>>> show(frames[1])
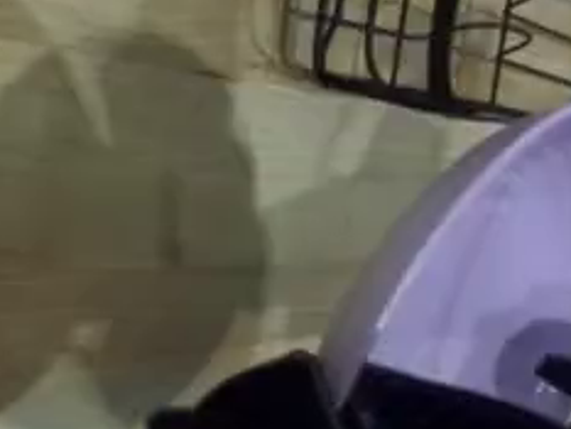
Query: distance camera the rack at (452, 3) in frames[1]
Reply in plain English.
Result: 0.392 m from the camera.
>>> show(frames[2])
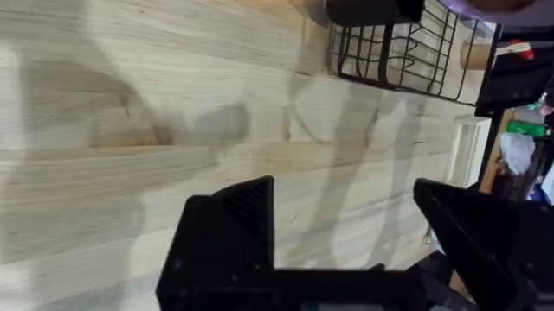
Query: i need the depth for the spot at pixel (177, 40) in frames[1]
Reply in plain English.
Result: Looks like 0.406 m.
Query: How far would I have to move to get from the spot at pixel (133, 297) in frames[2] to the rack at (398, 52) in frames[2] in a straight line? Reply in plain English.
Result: Just about 0.550 m.
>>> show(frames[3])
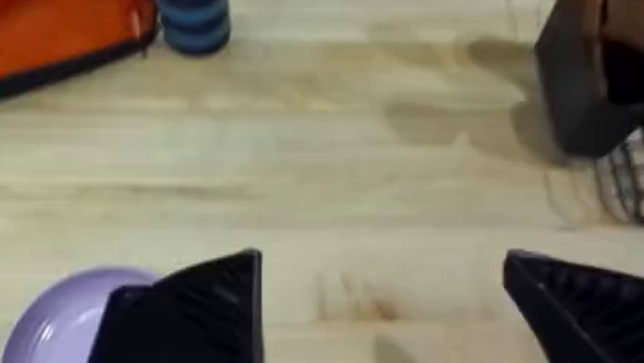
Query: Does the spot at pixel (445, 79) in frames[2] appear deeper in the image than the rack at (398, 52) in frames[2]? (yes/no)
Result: Yes.
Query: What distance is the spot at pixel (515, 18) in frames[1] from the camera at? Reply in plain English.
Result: 0.637 m.
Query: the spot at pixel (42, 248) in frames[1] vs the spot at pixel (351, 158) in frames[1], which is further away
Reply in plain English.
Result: That's the spot at pixel (351, 158) in frames[1].
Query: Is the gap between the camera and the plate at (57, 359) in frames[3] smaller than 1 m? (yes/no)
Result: Yes.
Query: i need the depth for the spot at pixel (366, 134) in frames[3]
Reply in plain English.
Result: Close to 0.592 m.
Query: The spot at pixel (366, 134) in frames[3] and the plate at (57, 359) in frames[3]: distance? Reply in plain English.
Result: They're about 0.373 m apart.
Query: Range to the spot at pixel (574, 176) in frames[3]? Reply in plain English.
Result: 0.593 m from the camera.
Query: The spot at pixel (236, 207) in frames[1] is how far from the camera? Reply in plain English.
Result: It's roughly 0.454 m from the lens.
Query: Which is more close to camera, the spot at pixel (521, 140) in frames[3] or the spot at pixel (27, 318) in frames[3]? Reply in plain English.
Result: That would be the spot at pixel (27, 318) in frames[3].
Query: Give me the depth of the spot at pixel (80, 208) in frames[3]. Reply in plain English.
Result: It's 0.523 m away.
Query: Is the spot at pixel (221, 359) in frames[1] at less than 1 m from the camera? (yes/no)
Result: Yes.
